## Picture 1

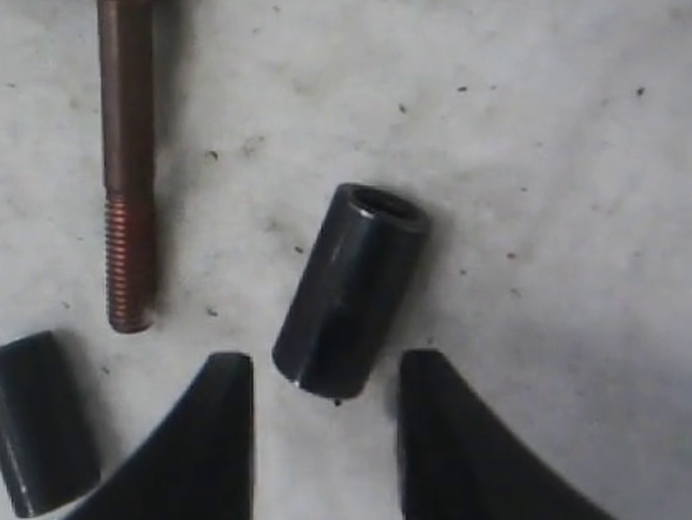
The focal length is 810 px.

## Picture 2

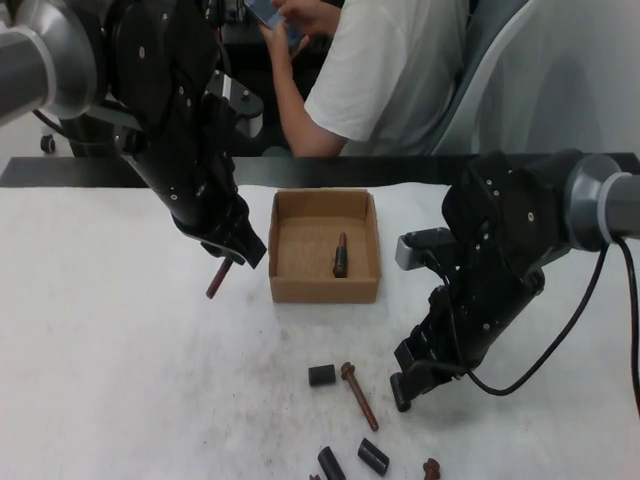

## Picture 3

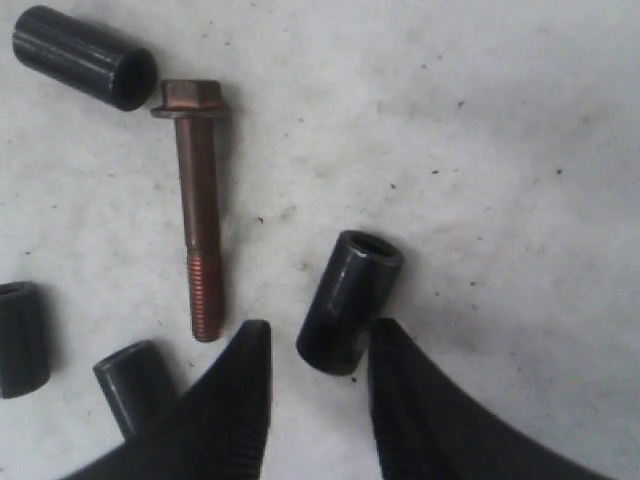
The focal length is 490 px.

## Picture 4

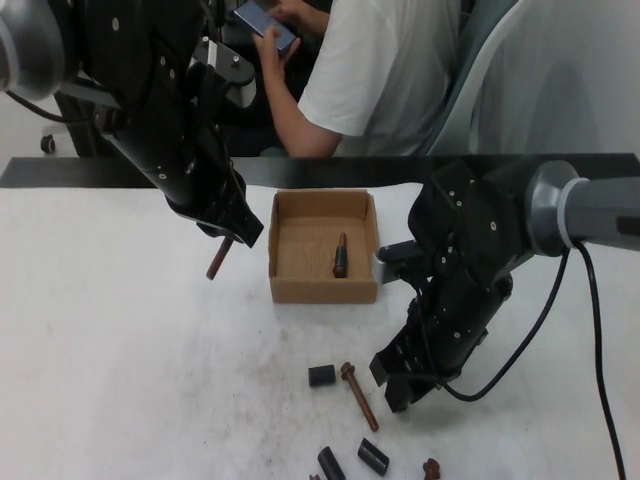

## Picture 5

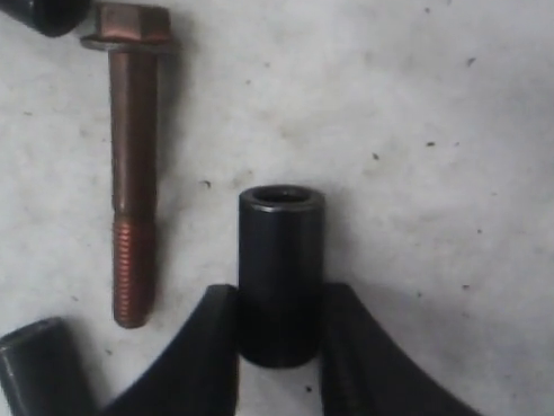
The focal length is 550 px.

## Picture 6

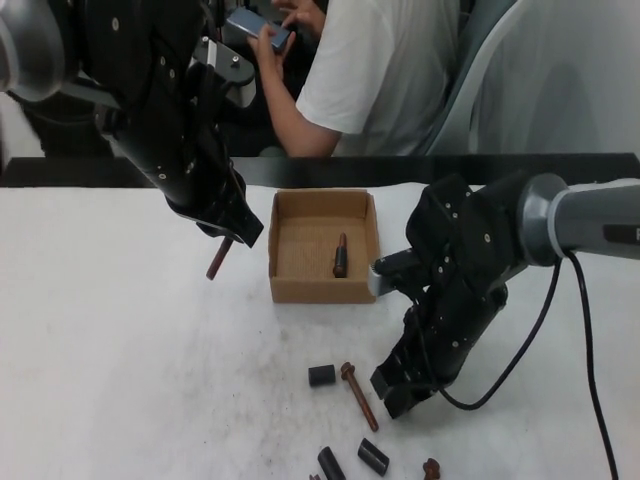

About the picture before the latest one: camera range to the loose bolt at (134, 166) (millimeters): 118
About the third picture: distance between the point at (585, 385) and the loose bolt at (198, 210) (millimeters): 107
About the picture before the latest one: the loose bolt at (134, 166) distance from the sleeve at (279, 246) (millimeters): 38
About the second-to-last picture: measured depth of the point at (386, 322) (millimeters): 121
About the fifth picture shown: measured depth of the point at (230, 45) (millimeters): 115
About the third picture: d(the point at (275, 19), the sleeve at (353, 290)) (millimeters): 71
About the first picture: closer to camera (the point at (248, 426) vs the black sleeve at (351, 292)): point at (248, 426)
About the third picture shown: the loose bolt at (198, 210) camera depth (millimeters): 131
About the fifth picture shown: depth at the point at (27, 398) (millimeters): 134
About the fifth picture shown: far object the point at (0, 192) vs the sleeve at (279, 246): point at (0, 192)
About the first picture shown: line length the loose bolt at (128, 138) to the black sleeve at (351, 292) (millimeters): 51
